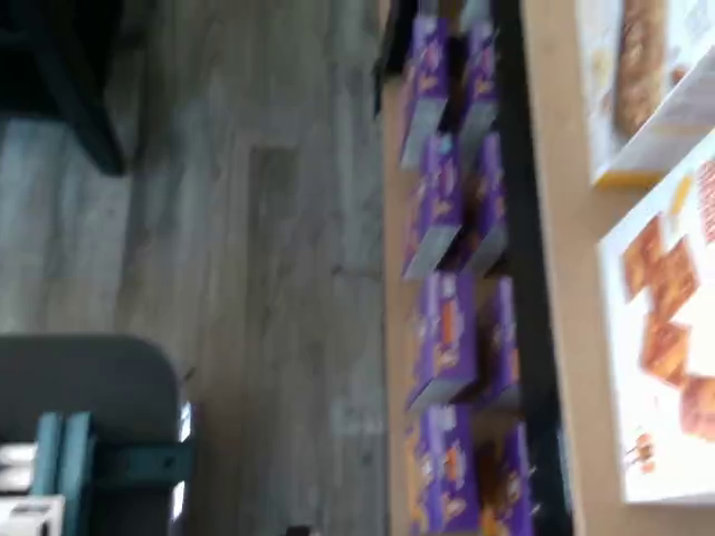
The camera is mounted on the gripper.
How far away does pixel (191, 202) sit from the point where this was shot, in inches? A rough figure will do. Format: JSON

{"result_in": 46}

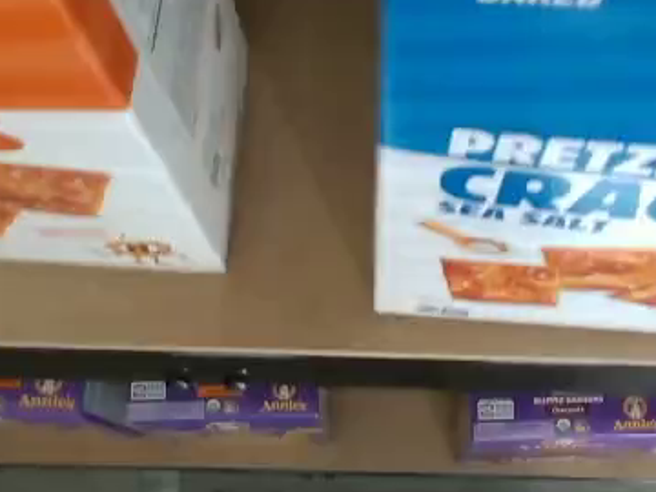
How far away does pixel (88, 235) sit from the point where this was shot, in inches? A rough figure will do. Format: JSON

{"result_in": 12}

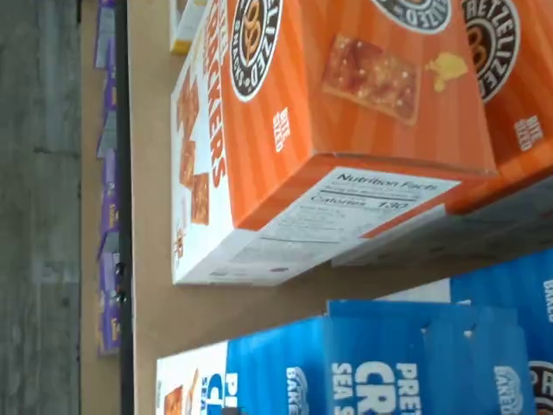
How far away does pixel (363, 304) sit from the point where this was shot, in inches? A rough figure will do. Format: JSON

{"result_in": 5}

